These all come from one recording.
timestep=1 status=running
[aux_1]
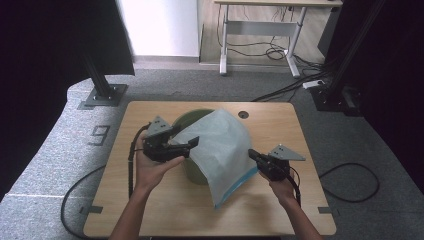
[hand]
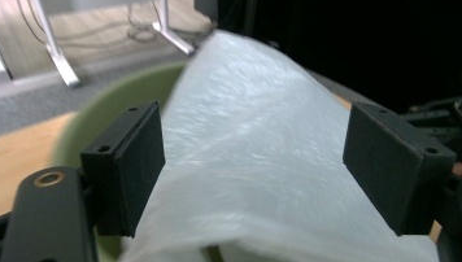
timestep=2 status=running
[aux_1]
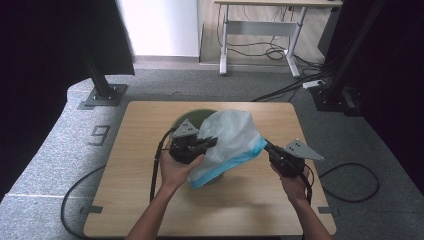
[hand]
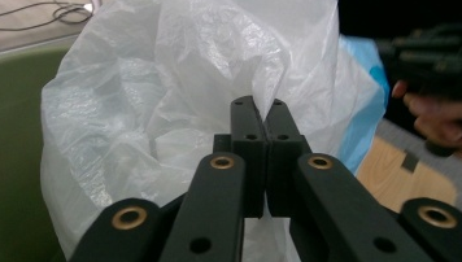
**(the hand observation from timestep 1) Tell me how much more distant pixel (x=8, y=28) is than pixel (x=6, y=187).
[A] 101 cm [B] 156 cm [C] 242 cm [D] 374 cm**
B

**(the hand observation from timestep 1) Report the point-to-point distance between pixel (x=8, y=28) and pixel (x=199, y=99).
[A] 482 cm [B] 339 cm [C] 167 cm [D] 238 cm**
D

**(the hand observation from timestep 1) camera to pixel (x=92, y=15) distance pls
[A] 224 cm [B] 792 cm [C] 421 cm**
A

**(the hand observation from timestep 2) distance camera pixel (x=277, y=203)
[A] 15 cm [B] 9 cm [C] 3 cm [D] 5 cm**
B

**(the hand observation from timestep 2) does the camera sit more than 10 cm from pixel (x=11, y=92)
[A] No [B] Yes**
B

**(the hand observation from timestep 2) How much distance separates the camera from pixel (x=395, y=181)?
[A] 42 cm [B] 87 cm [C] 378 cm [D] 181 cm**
A

